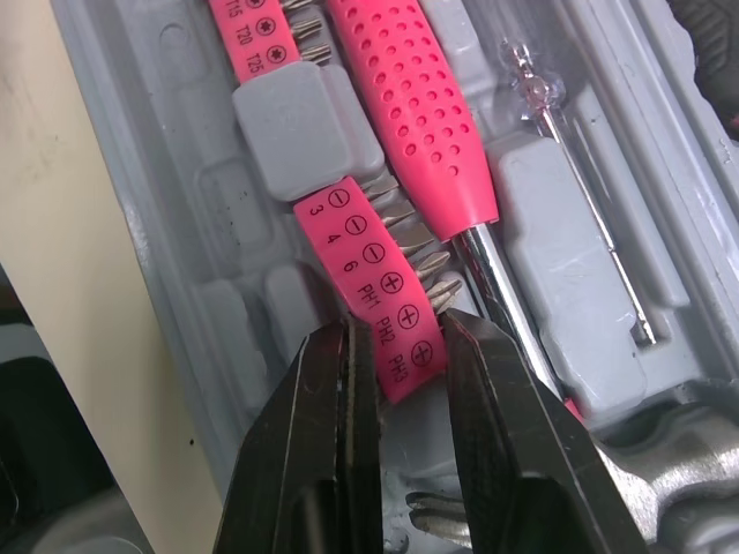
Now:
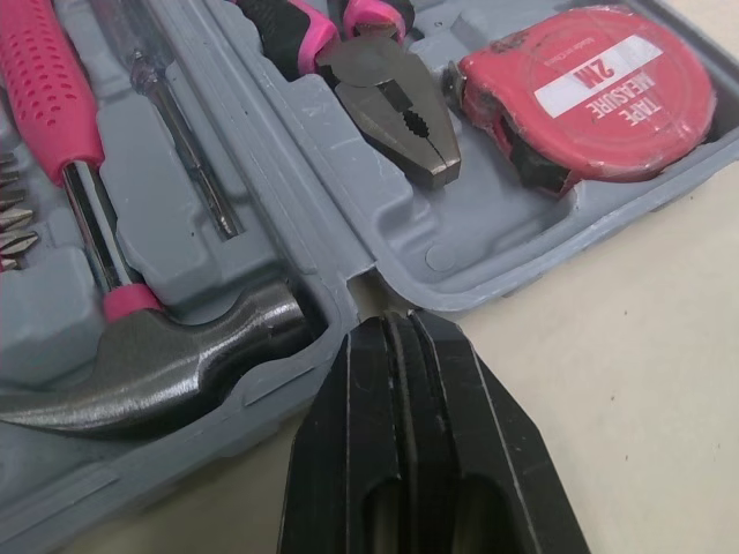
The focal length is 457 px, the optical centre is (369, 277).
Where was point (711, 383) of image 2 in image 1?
out of view
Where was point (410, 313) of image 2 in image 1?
out of view
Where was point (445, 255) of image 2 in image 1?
out of view
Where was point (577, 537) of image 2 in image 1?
on the gripper
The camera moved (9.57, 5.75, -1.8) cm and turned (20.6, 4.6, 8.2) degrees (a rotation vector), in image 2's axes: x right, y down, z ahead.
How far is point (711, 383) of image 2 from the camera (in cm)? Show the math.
Match in image 1: out of view, so can't triangulate
Depth by eye: about 11.9 cm
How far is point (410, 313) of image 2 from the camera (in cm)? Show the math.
Match in image 1: out of view, so can't triangulate
Depth by eye: about 8.6 cm
